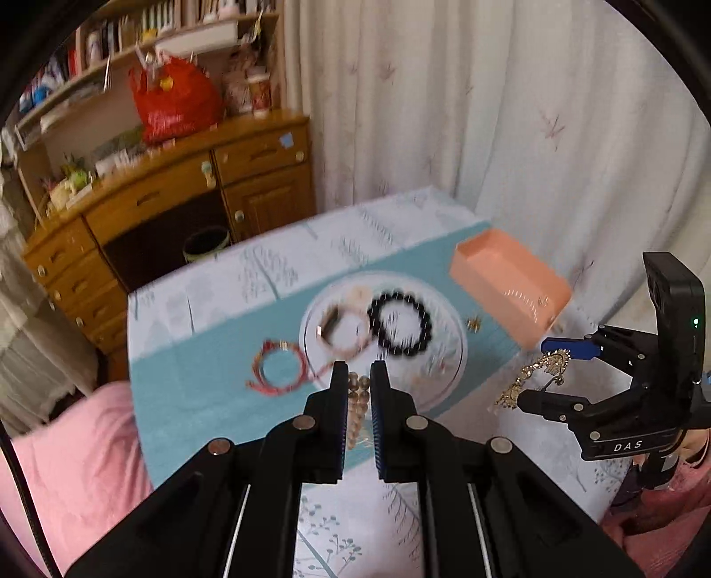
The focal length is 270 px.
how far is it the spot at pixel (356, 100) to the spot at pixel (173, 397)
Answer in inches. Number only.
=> 28.4
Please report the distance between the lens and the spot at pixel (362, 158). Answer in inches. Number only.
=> 26.0
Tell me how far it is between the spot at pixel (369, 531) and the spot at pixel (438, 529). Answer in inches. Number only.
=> 8.6
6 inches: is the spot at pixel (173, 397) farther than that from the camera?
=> yes
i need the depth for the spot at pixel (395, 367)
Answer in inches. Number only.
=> 11.7
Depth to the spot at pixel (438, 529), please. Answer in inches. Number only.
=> 1.6
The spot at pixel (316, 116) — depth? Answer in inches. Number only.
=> 29.8
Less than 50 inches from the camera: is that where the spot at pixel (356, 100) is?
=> yes
